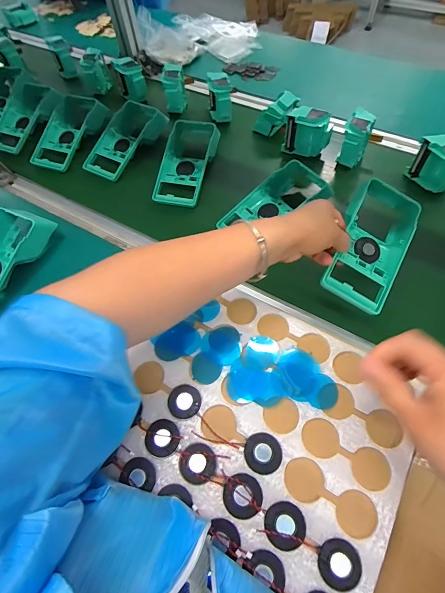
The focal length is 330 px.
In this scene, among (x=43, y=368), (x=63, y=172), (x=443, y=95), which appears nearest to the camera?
(x=43, y=368)

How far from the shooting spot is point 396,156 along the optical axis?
0.600 metres

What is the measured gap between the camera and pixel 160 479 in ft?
0.984

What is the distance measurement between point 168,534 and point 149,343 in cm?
19.0

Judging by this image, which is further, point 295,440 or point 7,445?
point 295,440

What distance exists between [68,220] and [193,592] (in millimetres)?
554

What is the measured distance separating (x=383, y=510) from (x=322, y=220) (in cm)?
27.0

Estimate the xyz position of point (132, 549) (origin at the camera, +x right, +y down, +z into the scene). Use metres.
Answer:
(-0.058, 0.162, 0.210)

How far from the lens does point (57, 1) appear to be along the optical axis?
1180 millimetres

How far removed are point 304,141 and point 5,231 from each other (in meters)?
0.563

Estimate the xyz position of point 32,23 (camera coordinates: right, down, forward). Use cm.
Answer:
(-65.0, -93.2, 111.4)

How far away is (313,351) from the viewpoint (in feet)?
1.150

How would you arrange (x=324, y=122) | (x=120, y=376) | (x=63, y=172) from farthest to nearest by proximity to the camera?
1. (x=63, y=172)
2. (x=324, y=122)
3. (x=120, y=376)

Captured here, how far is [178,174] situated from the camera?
0.618 m

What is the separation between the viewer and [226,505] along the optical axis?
0.939ft

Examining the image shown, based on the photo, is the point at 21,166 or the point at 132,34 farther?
the point at 132,34

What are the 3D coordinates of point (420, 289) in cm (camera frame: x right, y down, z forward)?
(36.7, -1.3, 60.5)

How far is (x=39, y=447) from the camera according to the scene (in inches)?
7.77

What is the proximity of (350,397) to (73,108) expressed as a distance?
31.54 inches

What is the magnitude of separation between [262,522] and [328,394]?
12.9 cm

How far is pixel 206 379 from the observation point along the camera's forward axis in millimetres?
343

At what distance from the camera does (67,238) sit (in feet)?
1.875
